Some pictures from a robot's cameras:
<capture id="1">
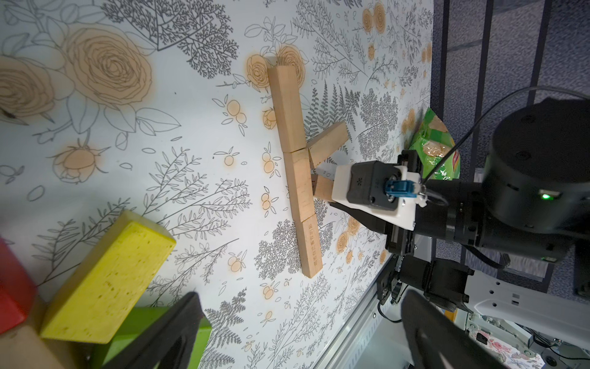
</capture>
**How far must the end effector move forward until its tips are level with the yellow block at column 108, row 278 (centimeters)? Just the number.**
1.5

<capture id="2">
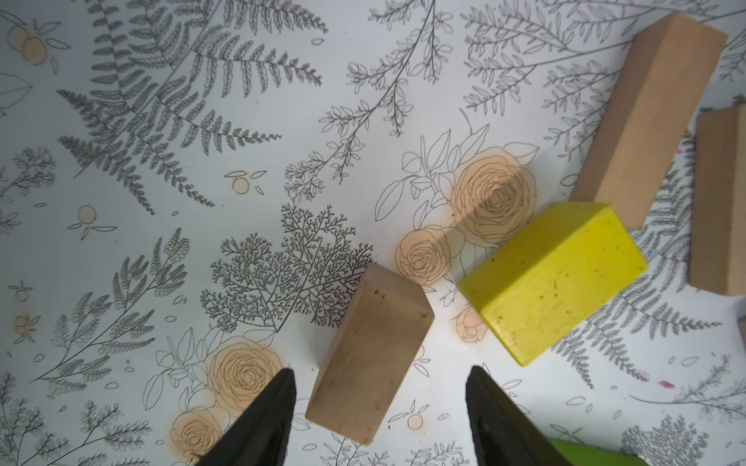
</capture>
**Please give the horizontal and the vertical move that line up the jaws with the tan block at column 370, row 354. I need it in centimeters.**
left: 0.3 and up: 0.1

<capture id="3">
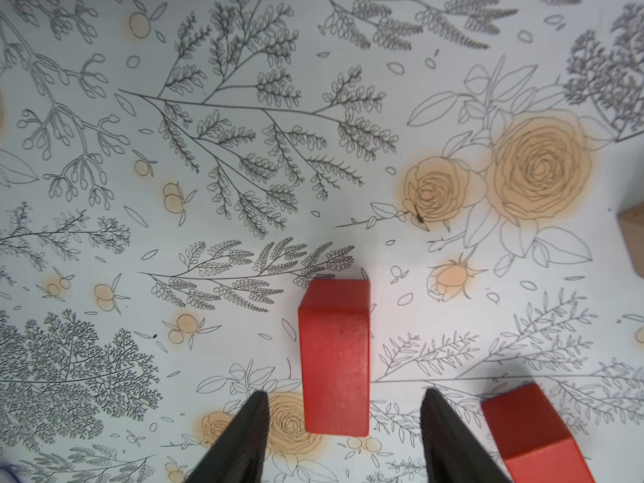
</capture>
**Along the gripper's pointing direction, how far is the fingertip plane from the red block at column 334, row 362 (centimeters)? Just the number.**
2.2

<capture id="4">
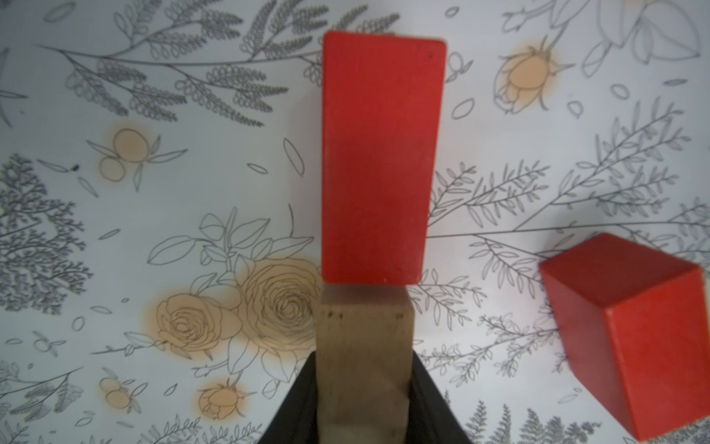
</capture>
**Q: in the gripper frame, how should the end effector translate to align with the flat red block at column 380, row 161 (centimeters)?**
right: 0.5 and up: 7.2

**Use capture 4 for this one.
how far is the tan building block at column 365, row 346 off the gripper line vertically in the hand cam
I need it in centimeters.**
up: 2.5

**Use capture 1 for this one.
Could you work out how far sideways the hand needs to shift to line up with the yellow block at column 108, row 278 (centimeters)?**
left: 10.1

